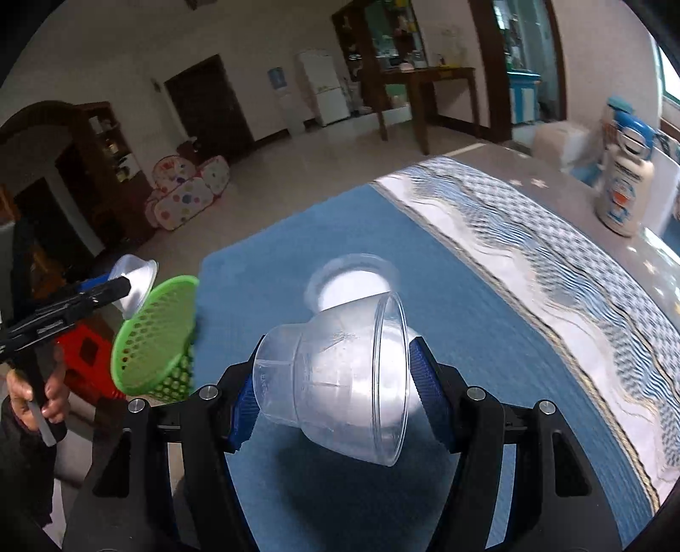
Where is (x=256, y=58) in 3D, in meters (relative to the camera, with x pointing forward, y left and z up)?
(3.128, 1.441, 3.632)

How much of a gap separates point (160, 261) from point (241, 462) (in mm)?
2593

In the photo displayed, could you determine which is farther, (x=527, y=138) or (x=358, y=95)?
(x=358, y=95)

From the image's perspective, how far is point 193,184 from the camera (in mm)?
2417

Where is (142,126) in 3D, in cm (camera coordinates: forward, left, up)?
(249.7, 288.3, 212.5)

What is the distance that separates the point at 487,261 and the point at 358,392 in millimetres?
240

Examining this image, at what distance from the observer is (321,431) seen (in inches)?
3.08

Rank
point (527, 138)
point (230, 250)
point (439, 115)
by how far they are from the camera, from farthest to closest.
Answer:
point (439, 115) → point (527, 138) → point (230, 250)

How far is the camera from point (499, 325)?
20.2cm

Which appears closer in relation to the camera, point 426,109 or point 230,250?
point 230,250

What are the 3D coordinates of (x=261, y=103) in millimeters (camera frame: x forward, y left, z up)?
(3673, 1384, 2940)

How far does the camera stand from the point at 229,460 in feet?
0.58

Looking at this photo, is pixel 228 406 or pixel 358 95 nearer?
pixel 228 406

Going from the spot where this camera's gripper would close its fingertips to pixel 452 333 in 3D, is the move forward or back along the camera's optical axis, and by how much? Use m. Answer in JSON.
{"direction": "forward", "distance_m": 0.084}

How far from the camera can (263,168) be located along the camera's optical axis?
9.956 ft

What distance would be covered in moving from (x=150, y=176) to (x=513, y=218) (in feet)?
13.95

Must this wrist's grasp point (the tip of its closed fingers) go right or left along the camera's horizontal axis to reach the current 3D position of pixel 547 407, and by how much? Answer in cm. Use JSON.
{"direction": "right", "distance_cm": 6.5}

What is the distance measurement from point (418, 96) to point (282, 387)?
7.640 feet

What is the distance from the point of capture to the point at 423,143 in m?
2.03

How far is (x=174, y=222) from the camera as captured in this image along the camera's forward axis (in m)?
2.48

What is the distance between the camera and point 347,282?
11.46 inches

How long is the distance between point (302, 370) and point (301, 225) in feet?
1.12

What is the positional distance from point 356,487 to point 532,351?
7.06 inches

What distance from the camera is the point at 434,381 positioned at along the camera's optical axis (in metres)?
0.08

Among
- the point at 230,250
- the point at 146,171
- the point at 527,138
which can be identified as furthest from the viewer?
the point at 146,171

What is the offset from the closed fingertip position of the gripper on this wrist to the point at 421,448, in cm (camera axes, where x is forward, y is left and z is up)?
(2.5, -5.8, -9.2)

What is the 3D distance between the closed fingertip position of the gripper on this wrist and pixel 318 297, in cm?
16.1
